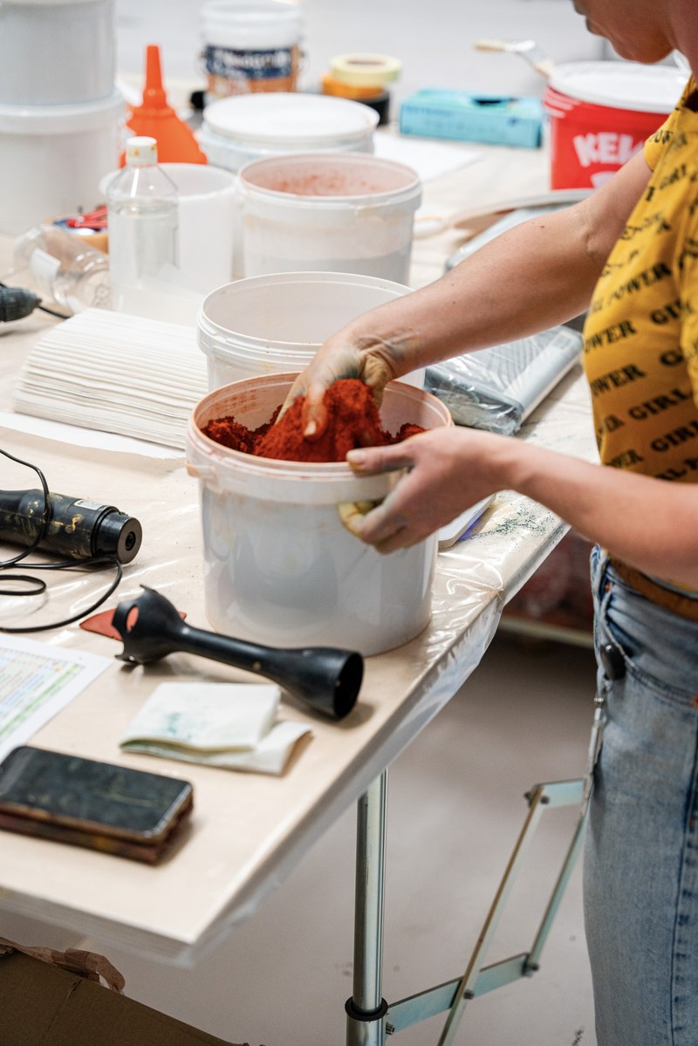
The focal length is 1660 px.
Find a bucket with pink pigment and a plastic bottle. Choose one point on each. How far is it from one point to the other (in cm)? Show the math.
Bucket with pink pigment: pixel (328, 214), depth ≈ 195.3 cm
Plastic bottle: pixel (142, 231), depth ≈ 205.0 cm
Gap in the image plane ≈ 22.9 cm
Depth gap = 205.0 - 195.3 = 9.7 cm
Straight-line distance = √(gap in the image plane² + depth gap²) = √(22.9² + 9.7²) = 24.9 cm
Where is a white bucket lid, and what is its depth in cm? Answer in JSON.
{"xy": [290, 119], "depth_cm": 228.5}
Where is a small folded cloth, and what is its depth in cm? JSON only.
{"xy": [215, 726], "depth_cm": 139.1}
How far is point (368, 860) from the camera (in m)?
1.659
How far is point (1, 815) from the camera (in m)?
1.328
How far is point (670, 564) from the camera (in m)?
1.329
